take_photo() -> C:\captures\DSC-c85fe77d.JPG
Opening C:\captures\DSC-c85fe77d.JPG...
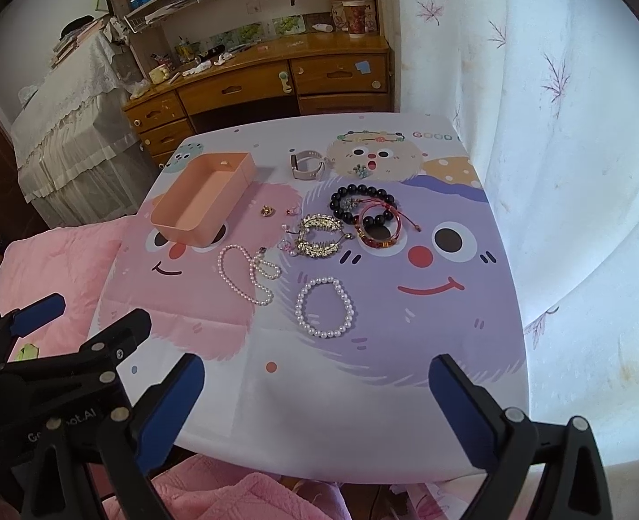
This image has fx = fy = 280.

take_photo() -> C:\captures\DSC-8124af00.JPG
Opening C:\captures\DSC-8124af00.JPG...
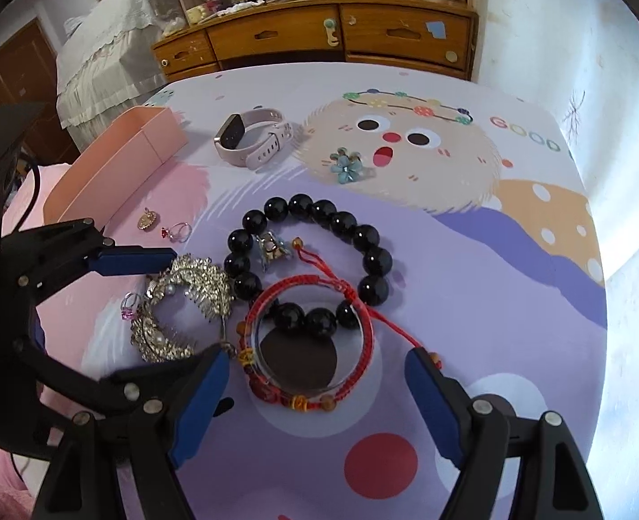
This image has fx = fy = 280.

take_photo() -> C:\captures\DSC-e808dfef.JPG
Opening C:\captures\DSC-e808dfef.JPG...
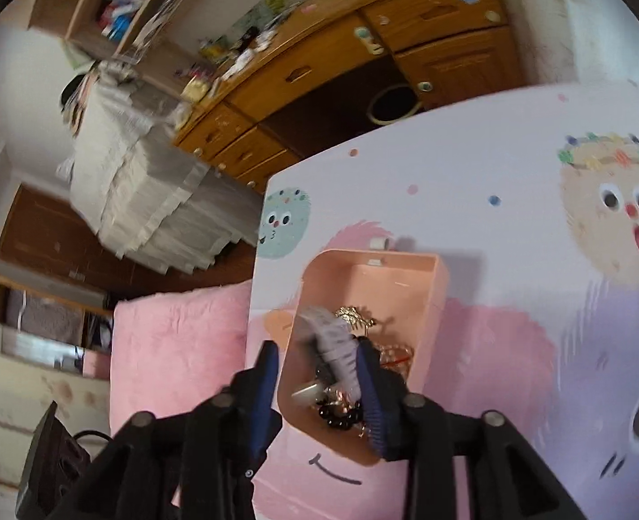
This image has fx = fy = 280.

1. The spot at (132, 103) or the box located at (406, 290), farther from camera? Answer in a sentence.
Of the spot at (132, 103) and the box located at (406, 290), the more distant from the viewpoint is the spot at (132, 103).
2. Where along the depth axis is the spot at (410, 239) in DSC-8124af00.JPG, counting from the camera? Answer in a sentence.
In camera coordinates, the spot at (410, 239) in DSC-8124af00.JPG has a depth of 152 mm.
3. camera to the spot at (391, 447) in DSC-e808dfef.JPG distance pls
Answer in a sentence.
Along the camera's viewing axis, the spot at (391, 447) in DSC-e808dfef.JPG is 60 mm out.
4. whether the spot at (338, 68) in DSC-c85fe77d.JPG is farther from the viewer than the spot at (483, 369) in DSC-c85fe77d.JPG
Yes.
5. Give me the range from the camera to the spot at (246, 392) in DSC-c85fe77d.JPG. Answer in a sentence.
Measured from the camera, the spot at (246, 392) in DSC-c85fe77d.JPG is 275 mm away.
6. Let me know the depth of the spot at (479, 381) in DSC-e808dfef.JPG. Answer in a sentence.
Seen from the camera, the spot at (479, 381) in DSC-e808dfef.JPG lies at a depth of 179 mm.
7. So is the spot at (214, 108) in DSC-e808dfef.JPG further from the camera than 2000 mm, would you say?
No.
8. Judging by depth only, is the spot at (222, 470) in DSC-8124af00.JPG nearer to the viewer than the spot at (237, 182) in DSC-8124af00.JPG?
Yes.
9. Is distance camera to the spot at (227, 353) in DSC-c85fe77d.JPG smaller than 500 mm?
Yes.
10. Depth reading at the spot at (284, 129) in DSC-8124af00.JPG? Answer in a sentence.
The z-distance from the camera to the spot at (284, 129) in DSC-8124af00.JPG is 203 mm.
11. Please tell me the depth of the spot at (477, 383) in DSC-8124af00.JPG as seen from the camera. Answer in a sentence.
The spot at (477, 383) in DSC-8124af00.JPG lies at roughly 106 mm from the camera.
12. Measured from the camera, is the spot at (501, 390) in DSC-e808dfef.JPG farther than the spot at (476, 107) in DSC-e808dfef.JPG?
No.
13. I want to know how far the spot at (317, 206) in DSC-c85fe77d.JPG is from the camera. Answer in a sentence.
The spot at (317, 206) in DSC-c85fe77d.JPG appears at a camera distance of 408 mm.
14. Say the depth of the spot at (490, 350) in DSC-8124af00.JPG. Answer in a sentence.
Seen from the camera, the spot at (490, 350) in DSC-8124af00.JPG lies at a depth of 113 mm.
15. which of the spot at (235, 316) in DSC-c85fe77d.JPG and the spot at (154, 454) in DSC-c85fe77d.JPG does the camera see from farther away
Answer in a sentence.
Depth comparison of the spot at (235, 316) in DSC-c85fe77d.JPG and the spot at (154, 454) in DSC-c85fe77d.JPG: the farther is the spot at (235, 316) in DSC-c85fe77d.JPG.
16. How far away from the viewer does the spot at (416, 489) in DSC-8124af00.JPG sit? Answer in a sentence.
From where the picture was taken, the spot at (416, 489) in DSC-8124af00.JPG is about 86 mm away.
